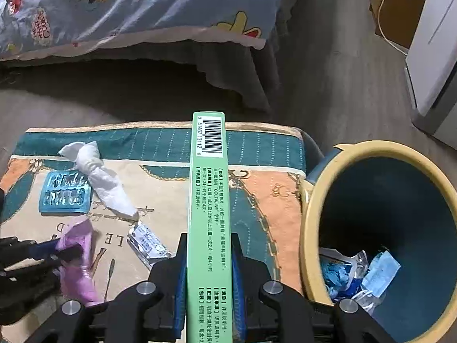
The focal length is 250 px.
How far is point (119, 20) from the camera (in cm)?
43.8
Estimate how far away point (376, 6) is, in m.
0.826
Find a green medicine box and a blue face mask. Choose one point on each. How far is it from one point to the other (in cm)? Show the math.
Green medicine box: at (209, 259), depth ≈ 9.6 cm
Blue face mask: at (383, 266), depth ≈ 32.0 cm
Difference across the image ≈ 31.6 cm
Depth difference = 32.0 − 9.6 = 22.4 cm
Distance = √(difference across the image² + depth difference²) = √(31.6² + 22.4²) = 38.7 cm
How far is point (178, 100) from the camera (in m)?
0.697
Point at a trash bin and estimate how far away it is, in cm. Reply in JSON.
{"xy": [372, 196], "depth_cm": 30.6}
